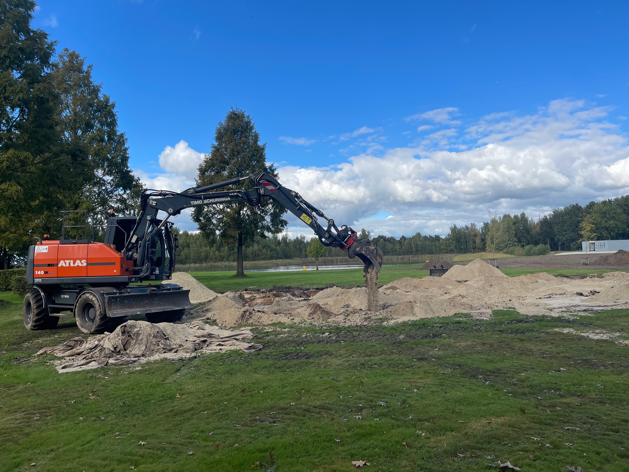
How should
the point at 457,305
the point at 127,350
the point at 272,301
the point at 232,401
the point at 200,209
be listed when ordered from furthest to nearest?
the point at 200,209
the point at 272,301
the point at 457,305
the point at 127,350
the point at 232,401

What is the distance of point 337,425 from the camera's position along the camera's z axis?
5551 mm

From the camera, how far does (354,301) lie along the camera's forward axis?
17406 mm

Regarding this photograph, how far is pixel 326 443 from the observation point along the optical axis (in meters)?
5.03

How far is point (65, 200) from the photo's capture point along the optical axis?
2591cm

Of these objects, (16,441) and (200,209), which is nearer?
(16,441)

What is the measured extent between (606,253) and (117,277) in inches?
2577

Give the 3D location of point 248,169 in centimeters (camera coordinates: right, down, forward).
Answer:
(-599, -596, 3697)

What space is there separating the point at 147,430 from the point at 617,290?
64.1ft

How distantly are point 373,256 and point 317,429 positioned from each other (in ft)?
32.6

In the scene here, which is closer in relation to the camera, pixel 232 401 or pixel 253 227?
pixel 232 401

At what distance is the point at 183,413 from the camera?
6.21m

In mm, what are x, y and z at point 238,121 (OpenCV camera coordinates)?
(-7008, -10621, 37906)

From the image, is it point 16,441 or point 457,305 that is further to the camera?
point 457,305

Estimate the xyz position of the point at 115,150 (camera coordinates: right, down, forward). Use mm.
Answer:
(-14588, -6291, 30062)

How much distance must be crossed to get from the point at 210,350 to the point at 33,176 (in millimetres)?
15705

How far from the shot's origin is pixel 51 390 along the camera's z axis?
763 cm

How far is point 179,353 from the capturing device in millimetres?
10125

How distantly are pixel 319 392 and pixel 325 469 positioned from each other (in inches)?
98.1

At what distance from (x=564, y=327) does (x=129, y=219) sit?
14653 mm

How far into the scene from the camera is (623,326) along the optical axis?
11953 millimetres

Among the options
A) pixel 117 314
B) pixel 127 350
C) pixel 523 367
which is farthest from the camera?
pixel 117 314

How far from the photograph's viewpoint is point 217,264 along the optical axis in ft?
218
